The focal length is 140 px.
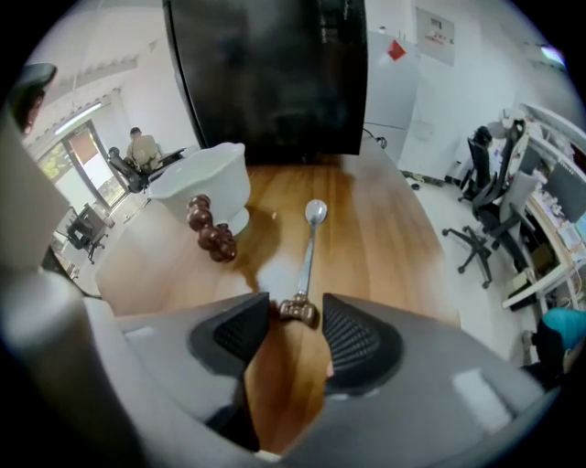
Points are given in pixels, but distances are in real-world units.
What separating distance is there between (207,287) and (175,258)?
77mm

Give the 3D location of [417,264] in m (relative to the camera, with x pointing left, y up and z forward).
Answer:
(-0.121, -0.036, 0.106)

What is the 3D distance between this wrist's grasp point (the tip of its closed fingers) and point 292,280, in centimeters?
1.3

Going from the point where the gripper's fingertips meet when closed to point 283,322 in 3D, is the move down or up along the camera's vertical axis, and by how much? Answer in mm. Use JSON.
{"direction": "down", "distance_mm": 22}

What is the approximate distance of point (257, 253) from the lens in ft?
0.456

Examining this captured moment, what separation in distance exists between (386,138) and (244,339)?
5.302 ft

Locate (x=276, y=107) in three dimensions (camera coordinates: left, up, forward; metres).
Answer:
(0.034, 0.216, 0.196)

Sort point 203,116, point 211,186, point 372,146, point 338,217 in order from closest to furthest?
point 211,186
point 338,217
point 203,116
point 372,146

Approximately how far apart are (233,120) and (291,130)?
0.122 meters

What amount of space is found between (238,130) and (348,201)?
262 mm

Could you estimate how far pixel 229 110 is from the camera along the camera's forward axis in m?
0.205

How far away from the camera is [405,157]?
1327 mm

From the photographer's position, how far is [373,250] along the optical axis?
0.409 feet

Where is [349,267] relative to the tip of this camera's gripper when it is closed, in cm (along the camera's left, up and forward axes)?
(-5.6, 1.8, 1.1)

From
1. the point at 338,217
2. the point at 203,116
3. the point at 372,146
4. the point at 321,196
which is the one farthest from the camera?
the point at 372,146

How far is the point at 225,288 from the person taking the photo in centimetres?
11.7

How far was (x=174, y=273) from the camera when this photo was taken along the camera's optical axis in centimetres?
13.0

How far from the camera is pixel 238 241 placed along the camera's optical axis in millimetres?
153

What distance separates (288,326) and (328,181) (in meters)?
0.202

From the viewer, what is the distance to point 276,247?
0.465 ft

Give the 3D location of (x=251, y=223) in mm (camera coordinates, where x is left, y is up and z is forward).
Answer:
(56, 7, 170)

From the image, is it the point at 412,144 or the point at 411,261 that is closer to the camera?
the point at 411,261

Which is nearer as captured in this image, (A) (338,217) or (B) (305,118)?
(A) (338,217)

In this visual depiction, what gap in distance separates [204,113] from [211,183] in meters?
0.271

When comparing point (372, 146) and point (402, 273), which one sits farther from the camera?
point (372, 146)

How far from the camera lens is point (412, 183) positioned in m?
1.348

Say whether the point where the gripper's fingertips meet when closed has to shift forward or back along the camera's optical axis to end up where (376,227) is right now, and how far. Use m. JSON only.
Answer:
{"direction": "forward", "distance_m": 0.036}
